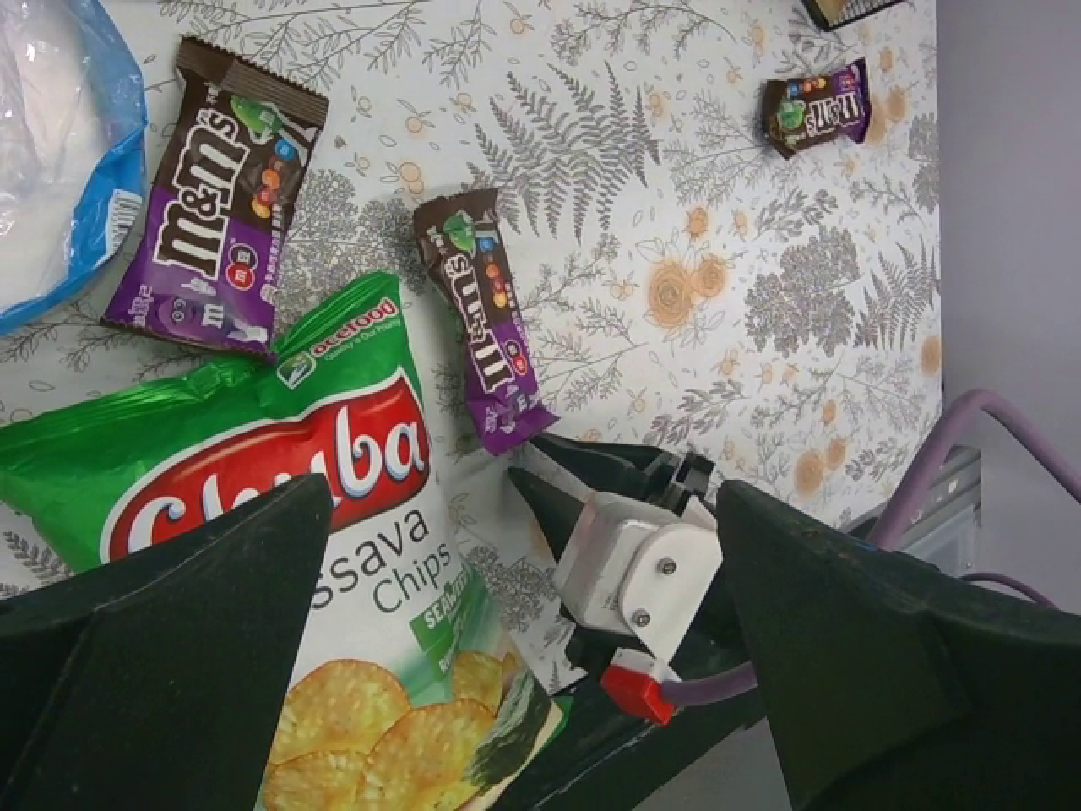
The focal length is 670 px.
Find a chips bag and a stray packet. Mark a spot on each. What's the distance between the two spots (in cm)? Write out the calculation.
Chips bag: pixel (414, 708), depth ≈ 26.7 cm
Stray packet: pixel (200, 279), depth ≈ 25.9 cm
Offset in the image plane ≈ 19.1 cm
Depth offset = 26.7 - 25.9 = 0.8 cm
Straight-line distance = sqrt(offset in the image plane^2 + depth offset^2) = sqrt(19.1^2 + 0.8^2) = 19.1 cm
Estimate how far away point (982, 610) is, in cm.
7.4
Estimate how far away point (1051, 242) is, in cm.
61.1
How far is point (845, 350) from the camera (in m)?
0.57
